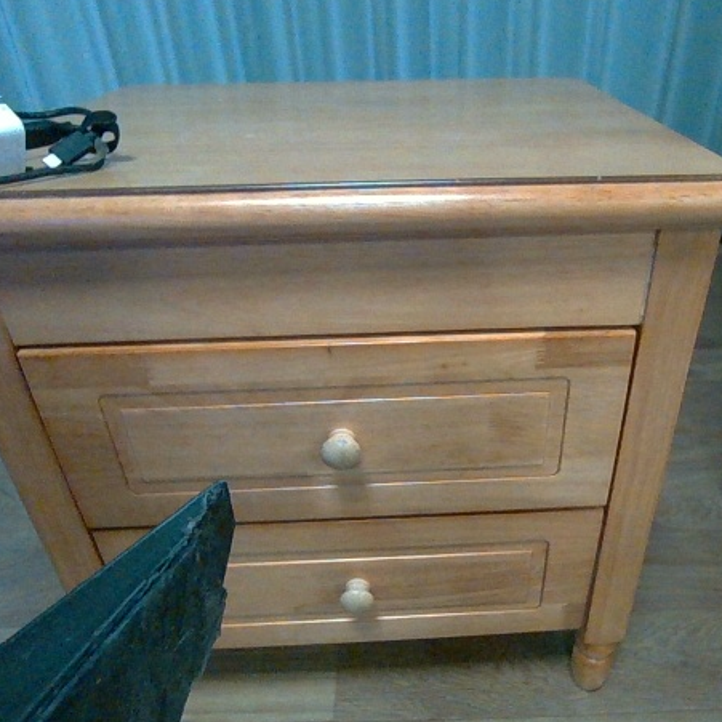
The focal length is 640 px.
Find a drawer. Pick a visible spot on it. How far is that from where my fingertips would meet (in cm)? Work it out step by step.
Where the fingertips would meet: pixel (480, 498), depth ≈ 10.0 cm
Drawer: pixel (341, 428), depth ≈ 41.1 cm
Ahead = object depth - fingertip depth = 41.1 - 10.0 = 31.1 cm
Right of the fingertips ≈ -6.5 cm
Down from the fingertips ≈ 2.5 cm
Straight-line distance = √(ahead² + right² + down²) = √(31.1² + (-6.5)² + 2.5²) = 31.9 cm
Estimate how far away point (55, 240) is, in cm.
32.9
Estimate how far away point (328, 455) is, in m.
0.40
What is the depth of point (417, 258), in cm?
35.3
